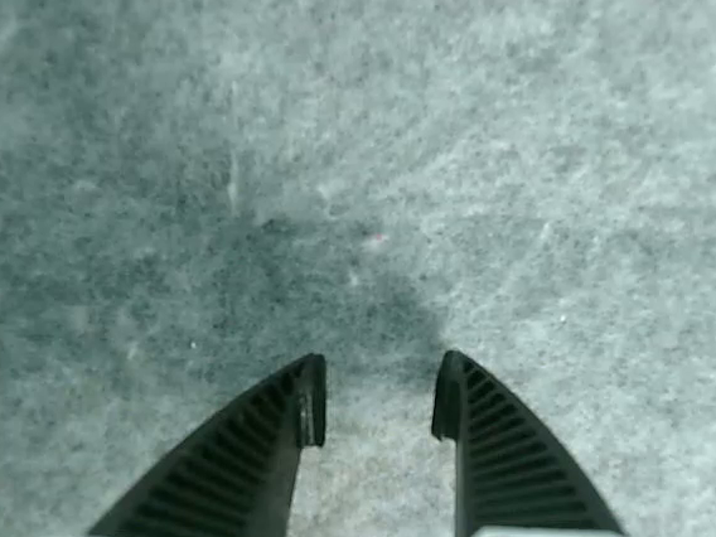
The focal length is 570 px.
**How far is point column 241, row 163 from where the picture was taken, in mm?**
130 millimeters.

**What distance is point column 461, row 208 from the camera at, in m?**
0.129 meters.

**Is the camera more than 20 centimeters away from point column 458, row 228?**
Nope.

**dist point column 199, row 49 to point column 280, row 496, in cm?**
9.6 centimeters.

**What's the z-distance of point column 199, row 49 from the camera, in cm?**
12.9 centimeters.

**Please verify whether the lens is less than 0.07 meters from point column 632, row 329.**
Nope.

